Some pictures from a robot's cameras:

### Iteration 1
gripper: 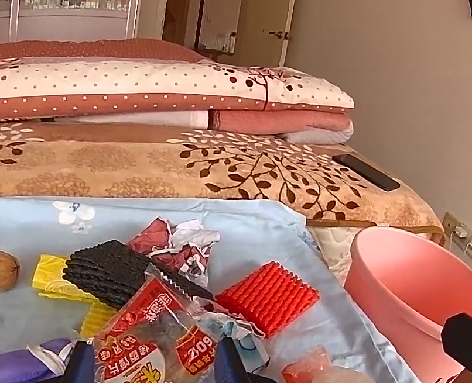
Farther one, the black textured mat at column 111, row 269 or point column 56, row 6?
point column 56, row 6

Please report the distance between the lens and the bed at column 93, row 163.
about 19.8 inches

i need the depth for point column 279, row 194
about 22.5 inches

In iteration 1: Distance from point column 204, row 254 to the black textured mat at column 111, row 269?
about 4.0 inches


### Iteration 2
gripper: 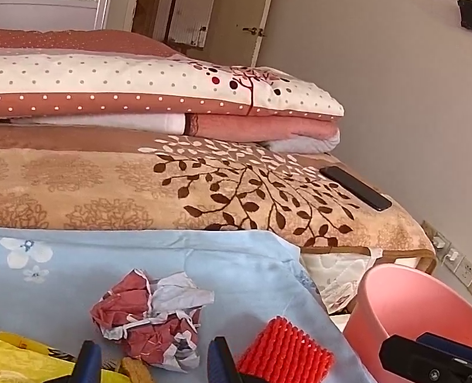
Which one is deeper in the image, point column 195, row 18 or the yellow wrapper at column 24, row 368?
point column 195, row 18

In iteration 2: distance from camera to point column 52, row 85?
about 19.9 inches

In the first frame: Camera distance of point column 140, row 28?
about 103.8 inches

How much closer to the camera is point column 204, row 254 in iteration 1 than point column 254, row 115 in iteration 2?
15.3 inches

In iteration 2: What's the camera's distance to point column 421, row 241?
about 25.3 inches

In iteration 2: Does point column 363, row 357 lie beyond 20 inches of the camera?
nope

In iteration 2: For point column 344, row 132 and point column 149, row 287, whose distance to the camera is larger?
point column 344, row 132

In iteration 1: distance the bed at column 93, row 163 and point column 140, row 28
about 100.1 inches

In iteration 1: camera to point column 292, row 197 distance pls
about 22.8 inches

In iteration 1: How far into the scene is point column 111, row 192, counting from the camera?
about 18.3 inches

